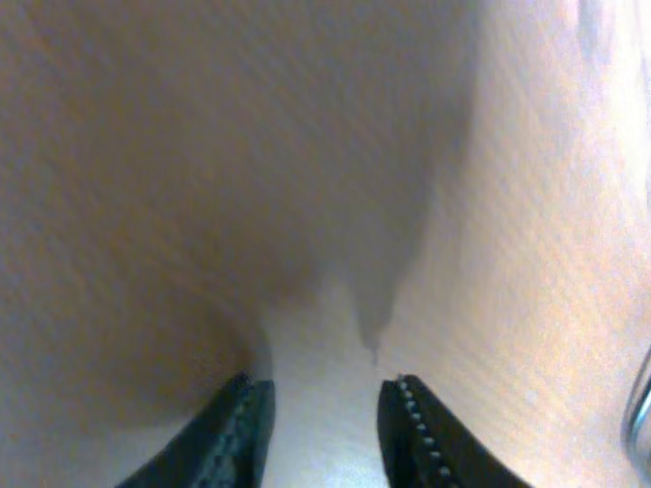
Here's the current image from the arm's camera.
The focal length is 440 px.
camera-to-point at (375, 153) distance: 9.6 centimetres.
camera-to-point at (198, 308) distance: 8.7 centimetres.
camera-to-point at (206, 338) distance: 9.0 centimetres.
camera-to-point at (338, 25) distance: 8.3 centimetres.
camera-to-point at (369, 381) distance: 11.8 centimetres.
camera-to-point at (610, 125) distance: 13.5 centimetres.
